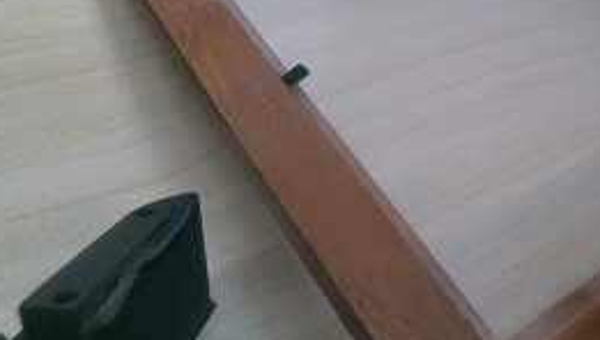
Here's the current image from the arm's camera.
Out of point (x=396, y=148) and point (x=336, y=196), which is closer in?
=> point (x=336, y=196)
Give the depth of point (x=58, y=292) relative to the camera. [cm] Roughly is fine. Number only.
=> 7
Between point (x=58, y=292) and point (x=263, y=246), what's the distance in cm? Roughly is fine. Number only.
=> 7
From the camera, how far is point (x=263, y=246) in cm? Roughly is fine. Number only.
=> 13
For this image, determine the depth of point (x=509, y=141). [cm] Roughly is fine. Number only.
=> 17
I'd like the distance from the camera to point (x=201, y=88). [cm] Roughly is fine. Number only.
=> 10
